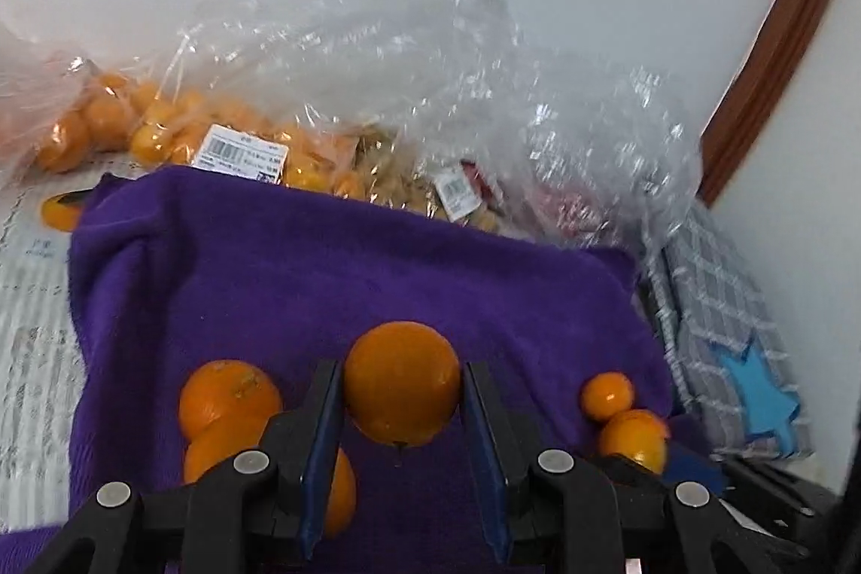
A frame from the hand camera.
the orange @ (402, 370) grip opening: 2.9 cm
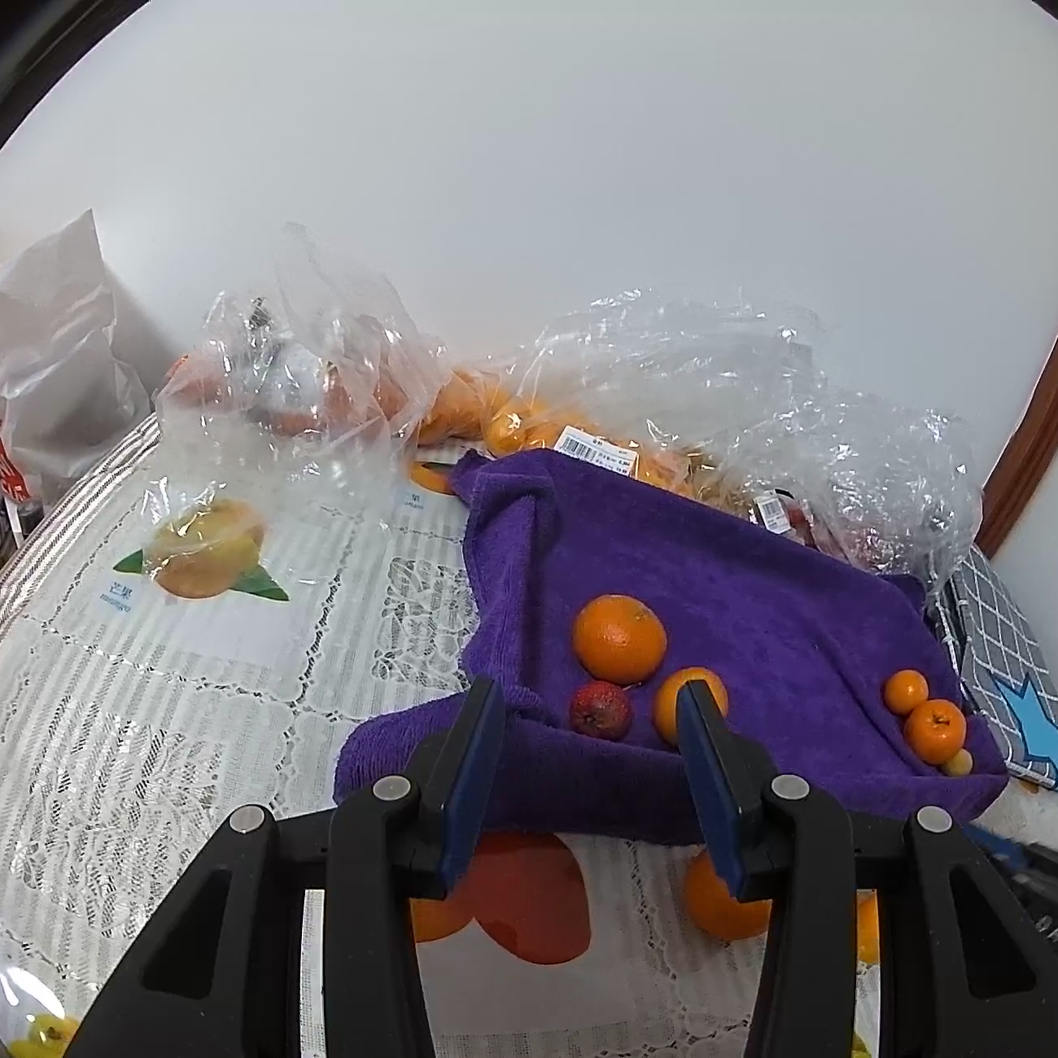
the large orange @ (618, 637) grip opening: 4.1 cm
